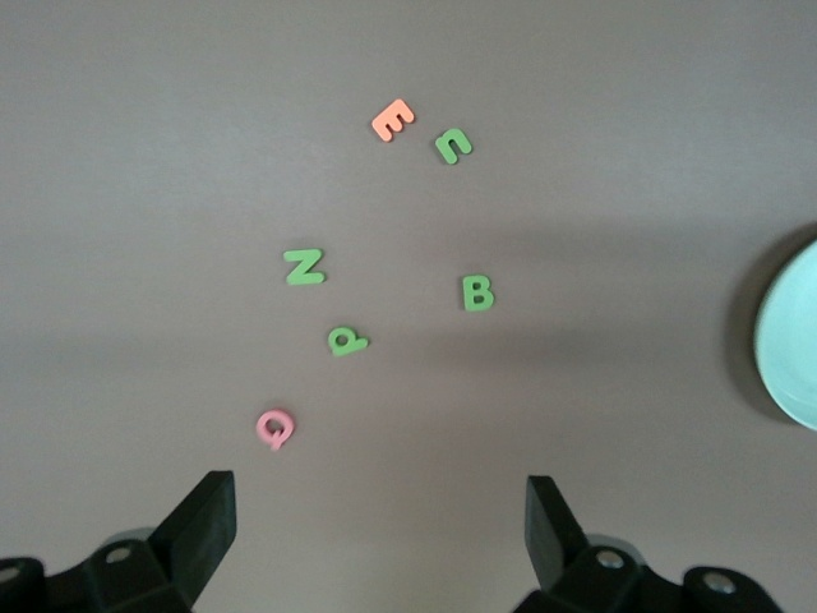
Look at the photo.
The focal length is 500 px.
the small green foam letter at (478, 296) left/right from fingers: 68 millimetres to the right.
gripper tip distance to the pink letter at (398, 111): 325 millimetres.
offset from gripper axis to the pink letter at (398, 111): 1 millimetre to the left, 203 millimetres up.
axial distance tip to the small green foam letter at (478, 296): 280 millimetres.
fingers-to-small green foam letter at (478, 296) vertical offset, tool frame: 51 millimetres up.
